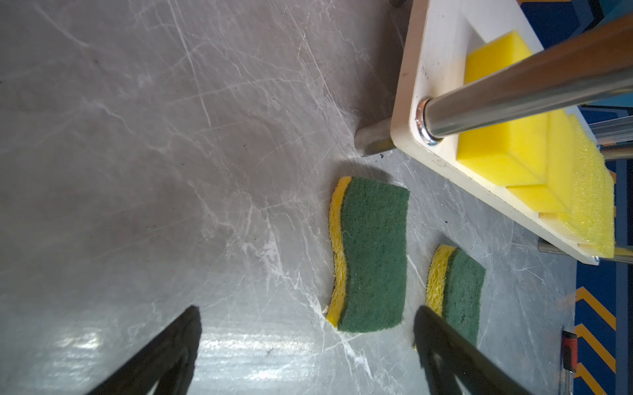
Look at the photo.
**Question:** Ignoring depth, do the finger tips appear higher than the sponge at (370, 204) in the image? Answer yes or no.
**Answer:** no

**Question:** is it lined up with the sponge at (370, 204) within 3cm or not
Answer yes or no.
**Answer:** no

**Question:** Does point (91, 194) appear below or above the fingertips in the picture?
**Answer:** above

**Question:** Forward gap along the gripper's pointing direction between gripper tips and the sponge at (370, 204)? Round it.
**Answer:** 9cm

